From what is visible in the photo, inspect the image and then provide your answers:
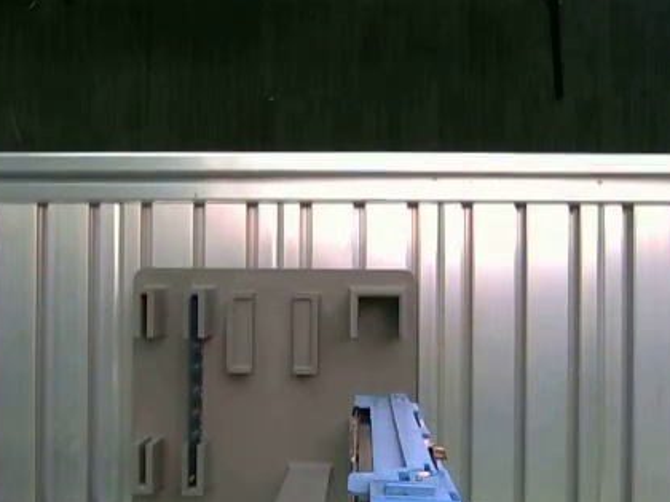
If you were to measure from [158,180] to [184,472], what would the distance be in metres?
0.21

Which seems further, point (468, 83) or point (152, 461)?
point (468, 83)

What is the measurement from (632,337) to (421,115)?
91.2cm

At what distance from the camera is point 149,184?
1.570 feet

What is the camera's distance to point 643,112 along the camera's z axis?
1.28 metres

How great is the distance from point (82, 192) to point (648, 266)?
0.42 metres

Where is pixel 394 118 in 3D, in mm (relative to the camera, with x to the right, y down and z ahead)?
(123, -269, 1300)

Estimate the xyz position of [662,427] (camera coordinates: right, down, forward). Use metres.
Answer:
(0.242, 0.130, 0.446)

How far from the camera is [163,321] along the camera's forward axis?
1.497 feet

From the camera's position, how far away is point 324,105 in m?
1.31

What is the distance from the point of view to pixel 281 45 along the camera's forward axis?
1.32 meters

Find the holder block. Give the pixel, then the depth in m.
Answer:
(273, 408), 0.452 m

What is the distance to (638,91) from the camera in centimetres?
128.8

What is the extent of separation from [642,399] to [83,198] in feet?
1.45

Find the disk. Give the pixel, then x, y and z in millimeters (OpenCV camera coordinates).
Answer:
(399, 496), at (14, 54, 135)

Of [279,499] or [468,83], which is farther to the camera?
[468,83]

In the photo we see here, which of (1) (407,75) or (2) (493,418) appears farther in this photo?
(1) (407,75)

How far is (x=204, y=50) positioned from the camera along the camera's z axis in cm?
133.0

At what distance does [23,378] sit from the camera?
1.554 feet
